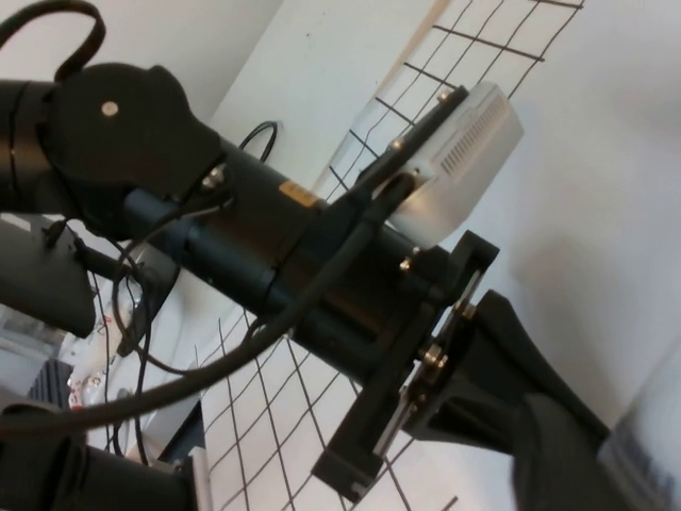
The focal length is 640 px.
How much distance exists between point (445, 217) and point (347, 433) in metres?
0.08

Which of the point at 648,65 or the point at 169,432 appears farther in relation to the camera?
the point at 169,432

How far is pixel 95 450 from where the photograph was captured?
1.599 feet

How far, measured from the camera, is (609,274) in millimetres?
297

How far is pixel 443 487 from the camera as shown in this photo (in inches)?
13.20

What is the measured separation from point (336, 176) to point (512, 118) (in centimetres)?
39.8

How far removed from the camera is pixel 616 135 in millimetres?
341

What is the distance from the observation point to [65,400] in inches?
42.31

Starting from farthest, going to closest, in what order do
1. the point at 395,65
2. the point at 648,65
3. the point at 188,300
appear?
the point at 188,300 > the point at 395,65 > the point at 648,65

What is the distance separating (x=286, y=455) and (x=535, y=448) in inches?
15.42

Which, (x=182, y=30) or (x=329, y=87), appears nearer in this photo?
(x=329, y=87)

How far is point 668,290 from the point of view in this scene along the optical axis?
0.872 feet

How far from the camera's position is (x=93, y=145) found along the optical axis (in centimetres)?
25.6

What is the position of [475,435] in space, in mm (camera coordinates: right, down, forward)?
(54, 66, 257)

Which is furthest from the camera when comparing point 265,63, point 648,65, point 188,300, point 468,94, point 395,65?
point 265,63

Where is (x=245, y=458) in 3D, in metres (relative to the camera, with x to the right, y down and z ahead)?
(-0.075, 0.151, 0.519)

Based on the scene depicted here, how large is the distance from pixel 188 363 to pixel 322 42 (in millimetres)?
468

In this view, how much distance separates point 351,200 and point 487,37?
0.34m

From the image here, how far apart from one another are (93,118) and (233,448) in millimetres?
354

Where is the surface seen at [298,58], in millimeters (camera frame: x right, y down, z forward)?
(-58, -309, 947)

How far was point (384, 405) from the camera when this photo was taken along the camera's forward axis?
22.7 centimetres

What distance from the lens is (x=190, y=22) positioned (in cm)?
124.1
